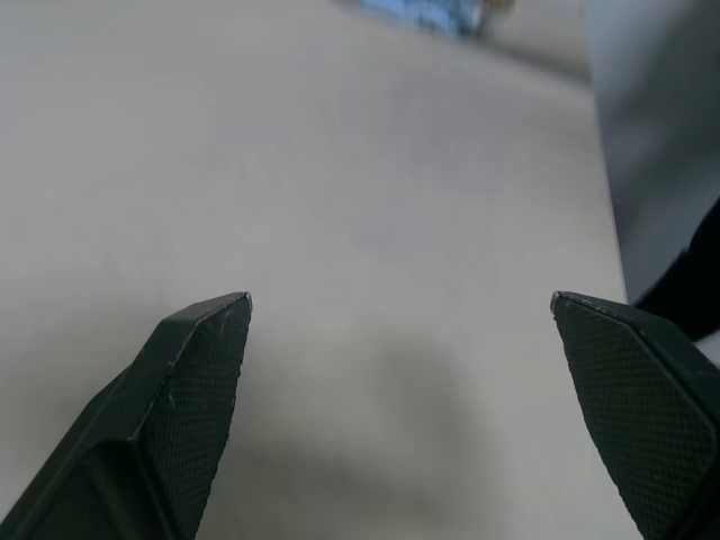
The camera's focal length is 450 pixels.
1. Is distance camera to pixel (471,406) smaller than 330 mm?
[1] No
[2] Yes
2
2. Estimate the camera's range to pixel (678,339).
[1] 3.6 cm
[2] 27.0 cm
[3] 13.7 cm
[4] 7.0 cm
4
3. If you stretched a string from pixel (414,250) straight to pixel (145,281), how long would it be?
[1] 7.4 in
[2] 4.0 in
2
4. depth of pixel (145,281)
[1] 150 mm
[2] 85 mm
1
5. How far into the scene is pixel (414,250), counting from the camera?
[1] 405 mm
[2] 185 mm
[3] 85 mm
2
